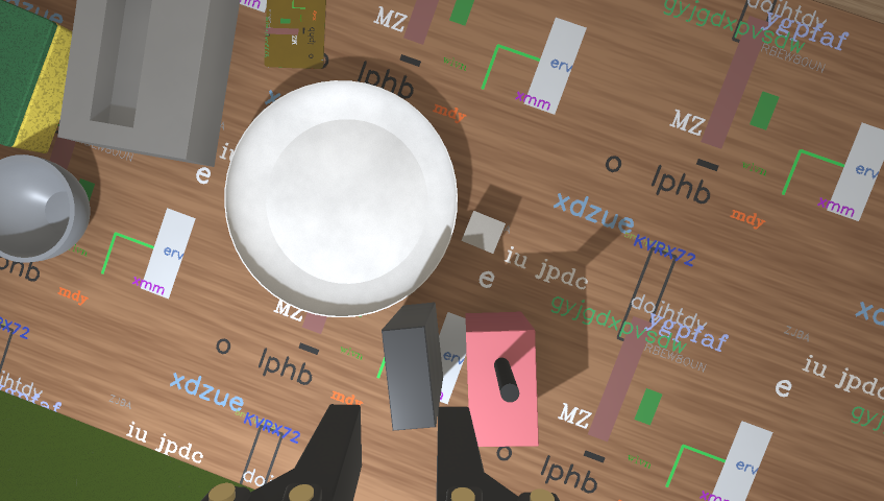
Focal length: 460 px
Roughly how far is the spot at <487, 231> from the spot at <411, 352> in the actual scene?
Approximately 13 cm
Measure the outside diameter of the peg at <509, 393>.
Approximately 1 cm
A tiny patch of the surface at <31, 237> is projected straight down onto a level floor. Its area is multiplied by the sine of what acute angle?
Approximately 40 degrees
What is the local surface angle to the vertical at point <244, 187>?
Approximately 55 degrees
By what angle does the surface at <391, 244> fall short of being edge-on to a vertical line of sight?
Approximately 90 degrees
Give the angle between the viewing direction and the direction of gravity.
Approximately 3 degrees
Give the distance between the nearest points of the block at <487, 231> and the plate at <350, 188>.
Approximately 1 cm
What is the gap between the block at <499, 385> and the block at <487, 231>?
Approximately 5 cm
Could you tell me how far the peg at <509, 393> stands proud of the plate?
Approximately 6 cm
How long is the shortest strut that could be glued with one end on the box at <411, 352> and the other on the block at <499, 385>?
Approximately 2 cm
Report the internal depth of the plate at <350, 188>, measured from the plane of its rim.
Approximately 2 cm
